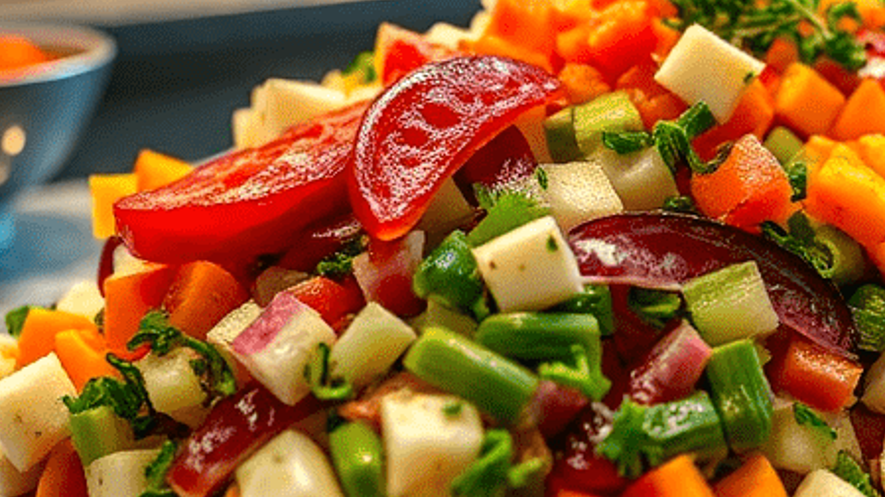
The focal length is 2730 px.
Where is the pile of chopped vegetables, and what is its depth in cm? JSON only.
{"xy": [728, 292], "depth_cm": 68.8}
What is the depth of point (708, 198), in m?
0.714
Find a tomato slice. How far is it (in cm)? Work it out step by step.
Pixel: (247, 196)
Endpoints: (125, 245), (353, 150)
Span in pixels = sqrt((353 - 125)**2 + (245 - 150)**2) = 247 px
Real span ~ 6.4 cm
Depth = focal length * real span / span in pixels = 2730 * 6.4 / 247 = 70.7 cm
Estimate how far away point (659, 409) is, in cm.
65.9
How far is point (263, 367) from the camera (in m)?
0.660
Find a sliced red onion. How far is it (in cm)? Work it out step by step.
Pixel: (710, 253)
Endpoints: (574, 229), (852, 314)
Span in pixels = sqrt((852 - 574)**2 + (314 - 229)**2) = 291 px
Real span ~ 7.5 cm
Depth = focal length * real span / span in pixels = 2730 * 7.5 / 291 = 70.4 cm
